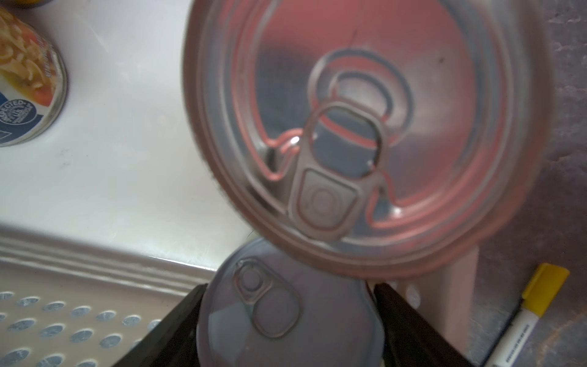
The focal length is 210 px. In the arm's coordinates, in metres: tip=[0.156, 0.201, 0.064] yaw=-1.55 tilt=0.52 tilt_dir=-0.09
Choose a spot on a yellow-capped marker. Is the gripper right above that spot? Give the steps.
Yellow-capped marker: at (524, 314)
Going straight down, the gripper lands at: (286, 257)
Error right in the picture: about 0.184 m
Error up in the picture: about -0.043 m
Picture right, in the arm's axes = (cos(yaw), sin(yaw)) = (cos(-1.55), sin(-1.55)) = (0.021, -1.000)
Picture up, in the arm's axes = (-sin(yaw), cos(yaw)) = (1.000, 0.021)
Move = error right * picture right + error up * picture up = 0.184 * (0.021, -1.000) + (-0.043) * (1.000, 0.021) = (-0.039, -0.185) m
New position = tip + move = (0.156, 0.201) + (-0.039, -0.185) = (0.117, 0.016) m
Length of the move = sqrt((-0.039)^2 + (-0.185)^2) = 0.189 m
Lined up (within 0.02 m)? 0.189 >= 0.02, so no
